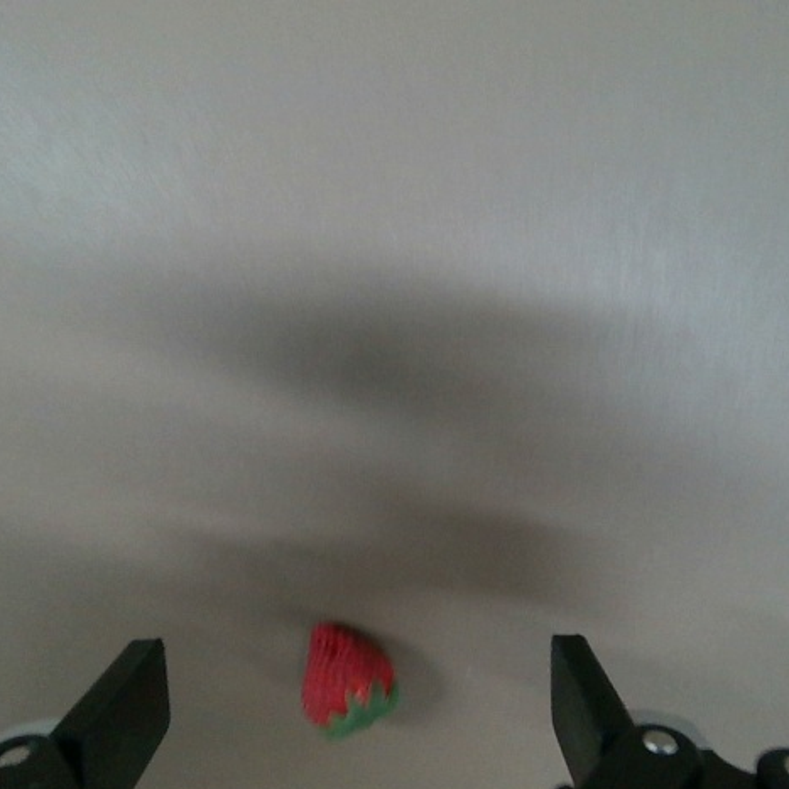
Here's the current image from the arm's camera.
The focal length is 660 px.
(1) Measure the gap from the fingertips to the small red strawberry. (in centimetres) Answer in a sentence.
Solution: The small red strawberry lies roughly 5.5 cm from the fingertips.
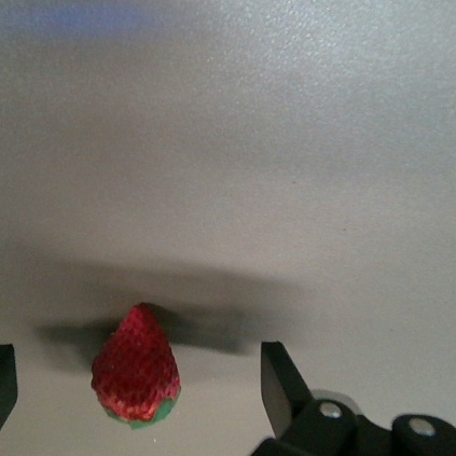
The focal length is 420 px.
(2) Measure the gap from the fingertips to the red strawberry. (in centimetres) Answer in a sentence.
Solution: The red strawberry lies roughly 2.6 cm from the fingertips.
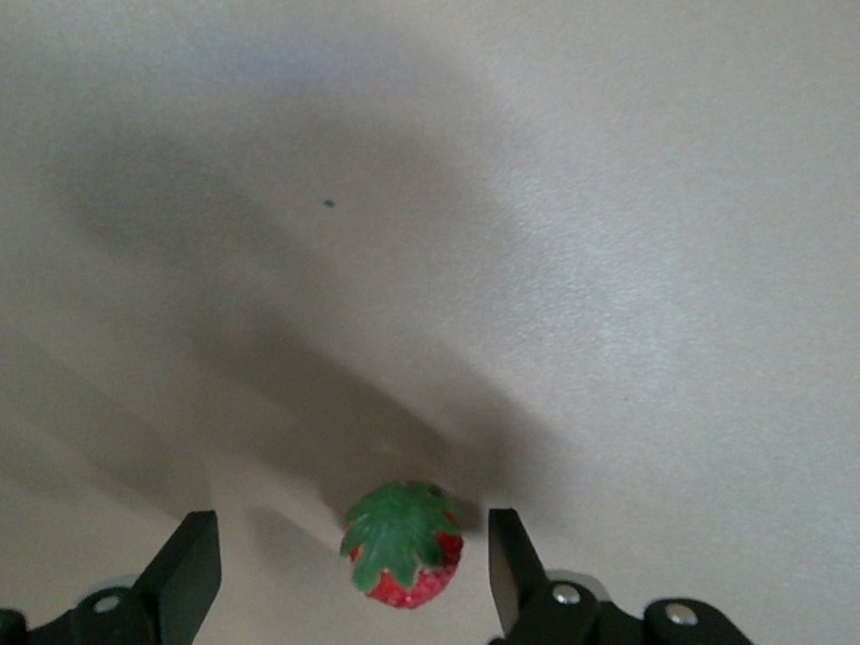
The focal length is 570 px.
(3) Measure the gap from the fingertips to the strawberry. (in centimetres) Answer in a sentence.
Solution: The strawberry lies roughly 3.1 cm from the fingertips.
